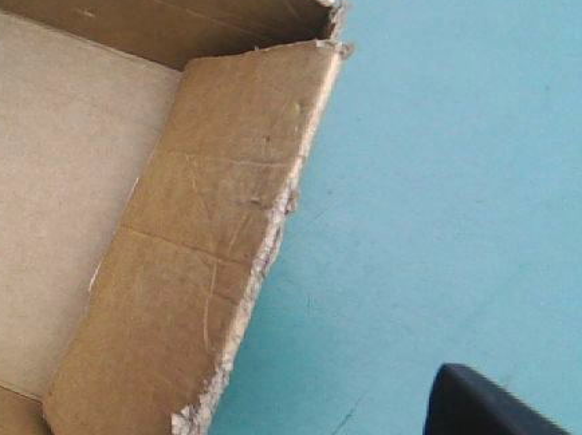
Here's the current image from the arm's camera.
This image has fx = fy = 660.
Query: 130 millimetres forward along the gripper axis — would that still leave it short of the box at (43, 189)? Write 1 for yes and 0 for no.
Result: 1
Query: Exercise: find the lateral displacement from the fingertips to the box. Don't use digits.
Result: seventy-five millimetres to the left
